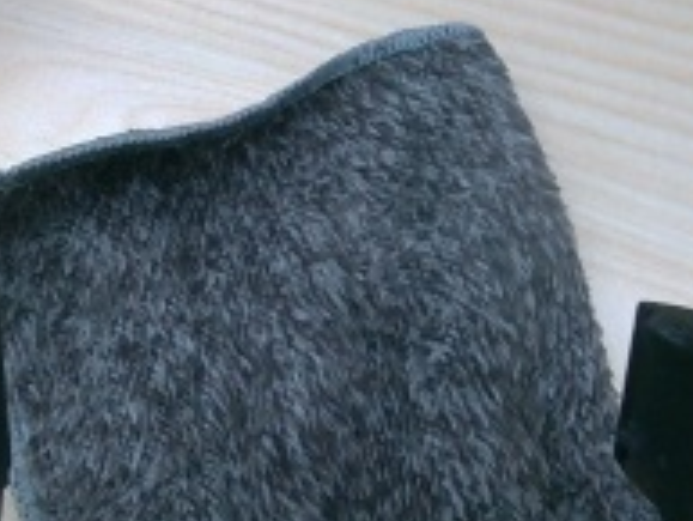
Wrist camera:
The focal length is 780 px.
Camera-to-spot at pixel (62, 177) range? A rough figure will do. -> approx. 15 centimetres
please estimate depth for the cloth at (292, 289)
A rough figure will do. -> approx. 16 centimetres
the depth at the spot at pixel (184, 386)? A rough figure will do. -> approx. 15 centimetres
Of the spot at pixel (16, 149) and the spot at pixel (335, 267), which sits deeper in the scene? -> the spot at pixel (16, 149)
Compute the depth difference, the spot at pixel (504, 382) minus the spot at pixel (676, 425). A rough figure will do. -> approx. 6 centimetres
